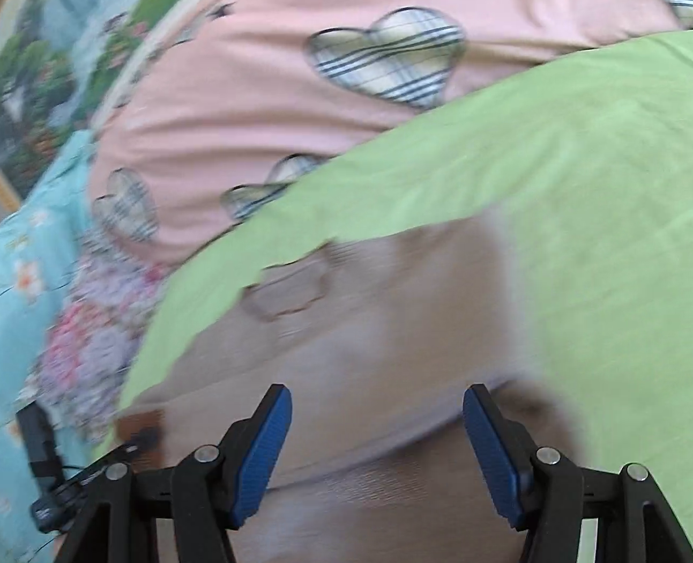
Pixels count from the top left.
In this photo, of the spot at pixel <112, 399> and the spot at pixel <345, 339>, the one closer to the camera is the spot at pixel <345, 339>.
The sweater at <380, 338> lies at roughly 269 mm from the camera.
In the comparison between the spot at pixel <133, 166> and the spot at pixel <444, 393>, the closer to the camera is the spot at pixel <444, 393>.
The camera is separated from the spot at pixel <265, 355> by 340 mm.
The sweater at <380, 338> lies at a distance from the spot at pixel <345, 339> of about 37 mm.
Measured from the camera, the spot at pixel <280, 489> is 215 mm away.
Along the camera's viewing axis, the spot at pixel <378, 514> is 170 mm out.
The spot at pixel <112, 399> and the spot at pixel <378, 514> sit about 661 mm from each other.
